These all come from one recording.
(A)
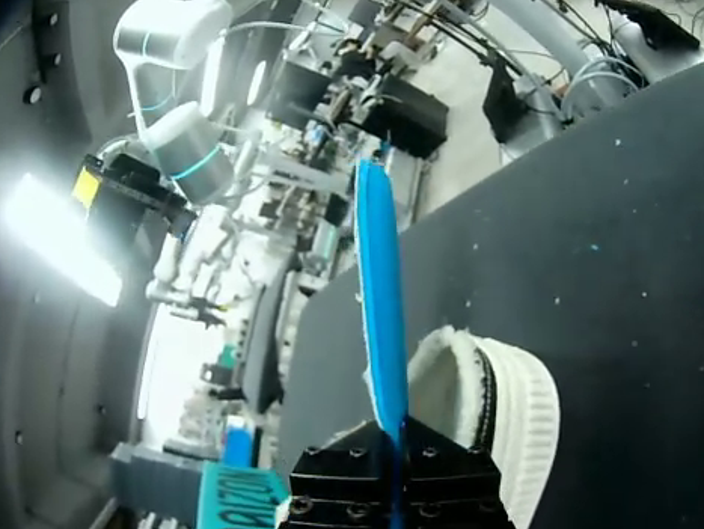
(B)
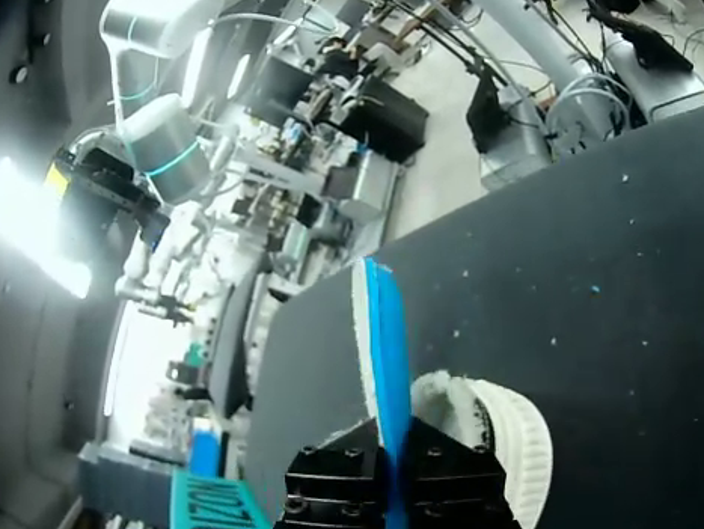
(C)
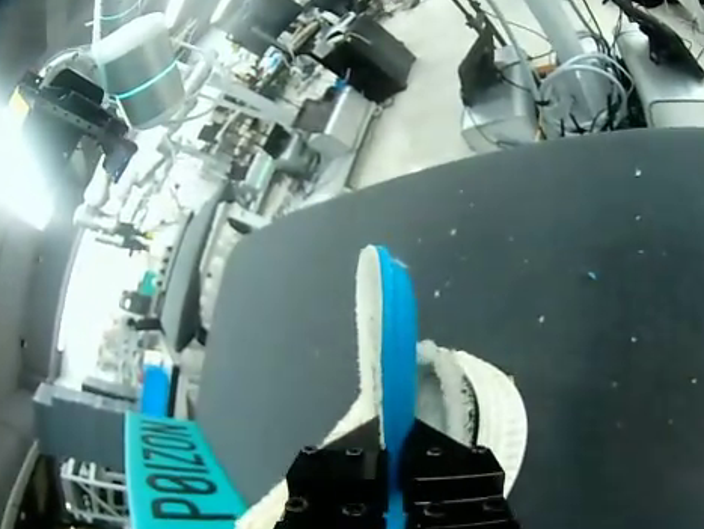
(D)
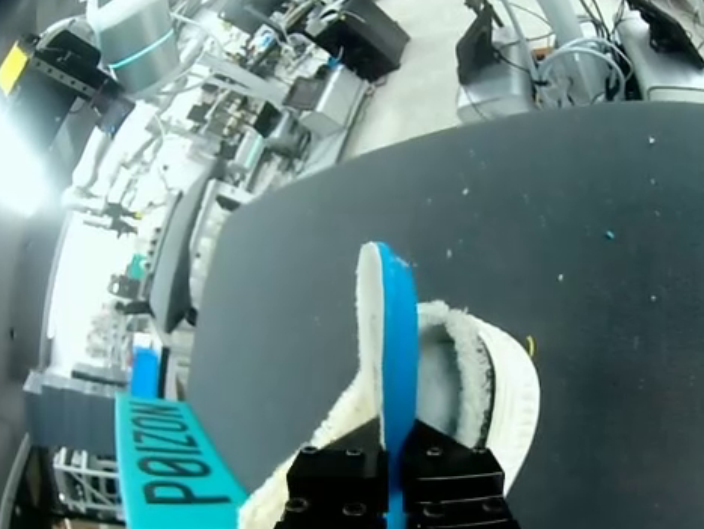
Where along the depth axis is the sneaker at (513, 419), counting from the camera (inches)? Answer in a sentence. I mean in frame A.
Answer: Looking through the camera, the sneaker at (513, 419) is about 3.8 inches away.
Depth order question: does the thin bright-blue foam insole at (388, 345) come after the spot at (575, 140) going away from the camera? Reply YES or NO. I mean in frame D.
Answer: NO
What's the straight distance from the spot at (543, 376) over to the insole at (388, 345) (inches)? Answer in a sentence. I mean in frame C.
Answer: From the spot at (543, 376) to the insole at (388, 345) it is 3.6 inches.
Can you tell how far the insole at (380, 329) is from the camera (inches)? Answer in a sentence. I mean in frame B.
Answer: The range from the camera to the insole at (380, 329) is 3.9 inches.
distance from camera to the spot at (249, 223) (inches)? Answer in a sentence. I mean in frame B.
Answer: Along the camera's viewing axis, the spot at (249, 223) is 146.0 inches out.
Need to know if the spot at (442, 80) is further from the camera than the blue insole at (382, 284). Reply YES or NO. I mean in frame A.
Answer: YES
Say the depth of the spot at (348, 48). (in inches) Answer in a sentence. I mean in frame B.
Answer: The camera is separated from the spot at (348, 48) by 131.1 inches.
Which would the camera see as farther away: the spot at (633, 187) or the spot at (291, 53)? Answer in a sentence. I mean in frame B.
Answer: For the spot at (633, 187) versus the spot at (291, 53), the deeper object is the spot at (291, 53).
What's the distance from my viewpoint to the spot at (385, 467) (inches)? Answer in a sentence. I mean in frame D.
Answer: The spot at (385, 467) sits 2.9 inches from the camera.
